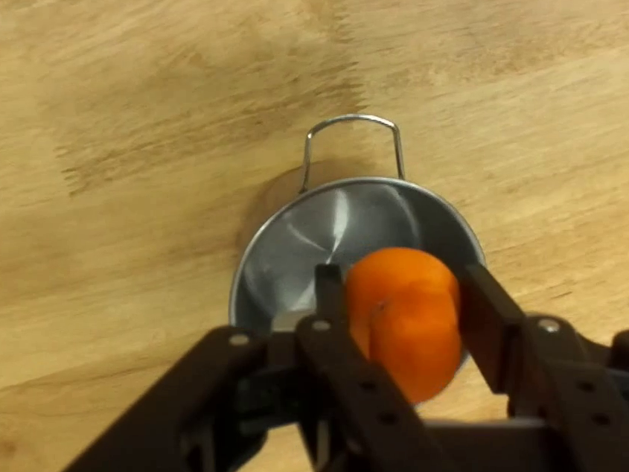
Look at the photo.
Input: What distance is the orange rubber duck at 411,328 from the camera at?
Output: The depth is 148 mm.
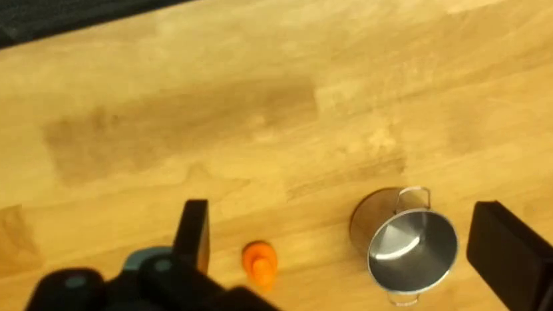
Input: What distance is the spot at pixel 12,266 from the camera at?
Output: The depth is 502 mm.
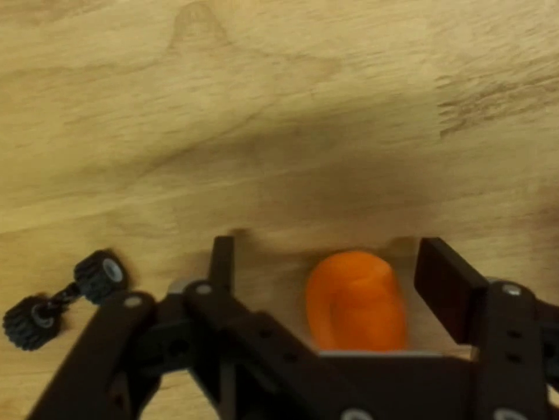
Input: What distance is the spot at pixel 73,146 from the camera at?
Output: The depth is 172 mm.
